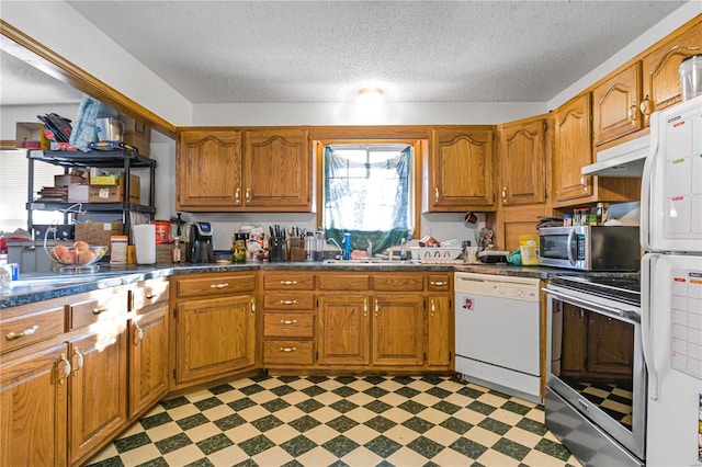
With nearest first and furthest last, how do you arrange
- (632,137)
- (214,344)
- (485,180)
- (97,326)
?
(97,326) < (632,137) < (214,344) < (485,180)

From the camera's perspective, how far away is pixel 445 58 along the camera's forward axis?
246 centimetres

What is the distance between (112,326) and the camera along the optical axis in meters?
1.72

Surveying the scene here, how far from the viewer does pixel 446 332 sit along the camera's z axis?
260 cm

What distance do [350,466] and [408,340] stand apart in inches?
44.9

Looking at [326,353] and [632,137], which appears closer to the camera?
[632,137]

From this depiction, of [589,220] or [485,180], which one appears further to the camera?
[485,180]

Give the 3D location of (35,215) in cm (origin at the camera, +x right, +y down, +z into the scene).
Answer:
(-316, -18, 333)

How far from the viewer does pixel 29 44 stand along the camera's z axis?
5.35 feet

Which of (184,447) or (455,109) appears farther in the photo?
(455,109)

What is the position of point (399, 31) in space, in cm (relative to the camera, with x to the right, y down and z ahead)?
(31, -130, 213)

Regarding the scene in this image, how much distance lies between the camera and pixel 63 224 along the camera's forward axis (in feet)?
9.65

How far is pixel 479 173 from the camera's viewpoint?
2977mm

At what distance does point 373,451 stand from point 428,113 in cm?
286

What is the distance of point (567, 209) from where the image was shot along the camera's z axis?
8.95 feet

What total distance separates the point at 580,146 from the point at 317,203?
7.25 ft

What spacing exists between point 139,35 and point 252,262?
1772 millimetres

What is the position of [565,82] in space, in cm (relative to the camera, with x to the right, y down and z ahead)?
(185, -130, 287)

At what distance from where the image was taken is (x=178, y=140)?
119 inches

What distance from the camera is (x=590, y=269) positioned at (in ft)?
7.03

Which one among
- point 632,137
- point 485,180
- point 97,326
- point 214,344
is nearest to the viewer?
point 97,326

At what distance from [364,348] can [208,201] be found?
1895 mm

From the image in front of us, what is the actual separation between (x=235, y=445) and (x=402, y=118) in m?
2.93
